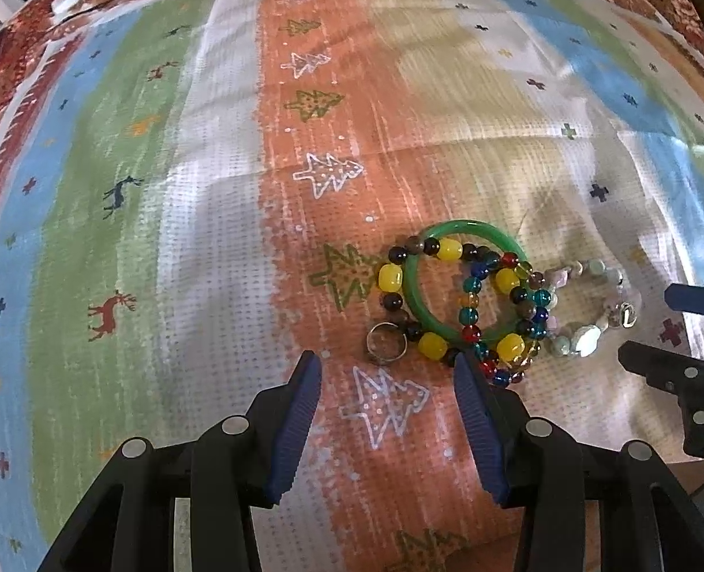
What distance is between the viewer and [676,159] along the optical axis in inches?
8.66

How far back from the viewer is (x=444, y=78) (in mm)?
246

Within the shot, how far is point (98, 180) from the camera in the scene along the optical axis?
206 millimetres

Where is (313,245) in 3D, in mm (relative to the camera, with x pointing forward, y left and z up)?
(190, 21, 22)

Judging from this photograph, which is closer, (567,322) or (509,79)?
(567,322)

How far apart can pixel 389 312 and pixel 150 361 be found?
0.418 feet

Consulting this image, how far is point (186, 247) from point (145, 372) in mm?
73

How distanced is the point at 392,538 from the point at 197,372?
4.75 inches

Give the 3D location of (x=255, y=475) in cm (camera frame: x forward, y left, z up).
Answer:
(6.4, 2.1, -3.9)

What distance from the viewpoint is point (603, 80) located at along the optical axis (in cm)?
26.4

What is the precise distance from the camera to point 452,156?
21.4 cm

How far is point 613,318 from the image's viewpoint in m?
0.170

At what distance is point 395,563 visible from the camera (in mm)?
126

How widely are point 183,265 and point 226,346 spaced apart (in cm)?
5.4

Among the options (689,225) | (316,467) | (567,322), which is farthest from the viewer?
(689,225)

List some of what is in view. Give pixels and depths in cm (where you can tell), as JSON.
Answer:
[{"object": "green bangle", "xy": [416, 290]}, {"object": "pale stone bracelet", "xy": [576, 340]}, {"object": "patterned cloth", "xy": [152, 180], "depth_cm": 20.5}, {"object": "small ring", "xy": [385, 344]}, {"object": "multicoloured bead bracelet", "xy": [503, 348]}]

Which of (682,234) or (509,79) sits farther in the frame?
(509,79)

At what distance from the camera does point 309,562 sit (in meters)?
0.125
